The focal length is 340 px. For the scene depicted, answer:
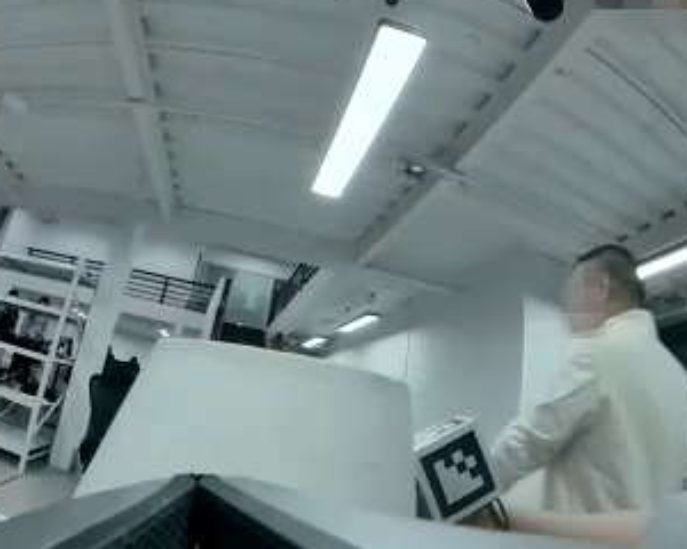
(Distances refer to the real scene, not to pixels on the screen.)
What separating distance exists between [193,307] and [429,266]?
3.47m

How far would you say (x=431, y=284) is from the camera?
409.9 centimetres

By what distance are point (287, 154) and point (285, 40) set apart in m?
0.96

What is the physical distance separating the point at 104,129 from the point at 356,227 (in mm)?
2465

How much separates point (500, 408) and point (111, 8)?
12.790 ft

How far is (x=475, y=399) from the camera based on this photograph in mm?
3346

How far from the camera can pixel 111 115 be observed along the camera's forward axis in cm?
213.1

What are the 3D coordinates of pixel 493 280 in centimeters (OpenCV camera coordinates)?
(148.6, 3.9, 364.0)

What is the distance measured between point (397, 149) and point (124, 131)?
2.08 metres

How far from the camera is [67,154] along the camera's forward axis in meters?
2.47

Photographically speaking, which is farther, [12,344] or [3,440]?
[12,344]

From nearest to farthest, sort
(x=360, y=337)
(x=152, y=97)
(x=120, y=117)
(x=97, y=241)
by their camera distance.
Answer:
(x=152, y=97) → (x=120, y=117) → (x=97, y=241) → (x=360, y=337)

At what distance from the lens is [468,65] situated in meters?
1.87

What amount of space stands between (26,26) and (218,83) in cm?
130.7

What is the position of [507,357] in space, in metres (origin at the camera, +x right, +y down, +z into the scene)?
(1.483, 0.693, 3.195)

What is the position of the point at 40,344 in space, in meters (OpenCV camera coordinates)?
(-2.599, 0.595, 2.183)

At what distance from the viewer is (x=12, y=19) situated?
3.993ft

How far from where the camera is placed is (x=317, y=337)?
16.785ft

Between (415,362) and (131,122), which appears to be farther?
(415,362)

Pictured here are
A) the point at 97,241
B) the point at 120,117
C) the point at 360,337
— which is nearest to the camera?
the point at 120,117

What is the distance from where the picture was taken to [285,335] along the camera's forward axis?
530.3 cm

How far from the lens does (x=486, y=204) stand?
2.97 meters

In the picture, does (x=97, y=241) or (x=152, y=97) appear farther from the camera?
(x=97, y=241)
